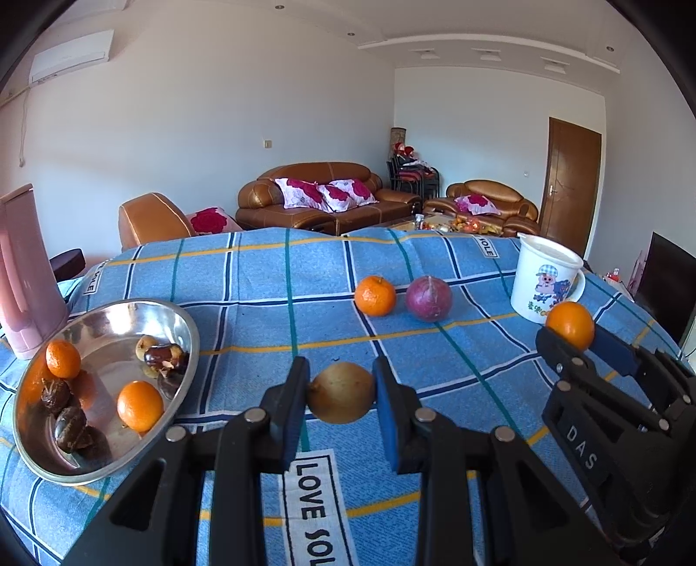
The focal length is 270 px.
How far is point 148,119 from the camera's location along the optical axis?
1.417 m

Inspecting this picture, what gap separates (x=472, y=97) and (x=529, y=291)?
14.218ft

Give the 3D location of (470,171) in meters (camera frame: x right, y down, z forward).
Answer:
(1.971, -1.902, 3.354)

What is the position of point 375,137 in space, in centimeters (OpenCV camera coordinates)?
(54.2, -248.7, 359.0)

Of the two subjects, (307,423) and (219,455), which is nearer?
(219,455)

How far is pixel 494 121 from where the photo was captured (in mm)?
2798

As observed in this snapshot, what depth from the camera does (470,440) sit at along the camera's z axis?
6.8 centimetres

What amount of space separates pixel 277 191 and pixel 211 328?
7.547 feet

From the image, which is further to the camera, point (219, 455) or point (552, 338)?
point (552, 338)

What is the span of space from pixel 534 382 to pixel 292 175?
9.020ft

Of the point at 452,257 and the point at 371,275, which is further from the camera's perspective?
the point at 452,257

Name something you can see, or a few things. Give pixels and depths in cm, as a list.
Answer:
- shiny polished metal bowl [182, 330]: 21.6 cm

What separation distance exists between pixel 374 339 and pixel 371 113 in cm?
422.5

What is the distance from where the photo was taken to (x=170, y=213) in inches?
40.87

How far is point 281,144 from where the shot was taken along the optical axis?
2537mm

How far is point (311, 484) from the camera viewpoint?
0.131 metres

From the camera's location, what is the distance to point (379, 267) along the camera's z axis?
1.111ft

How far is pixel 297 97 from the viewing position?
7.922ft
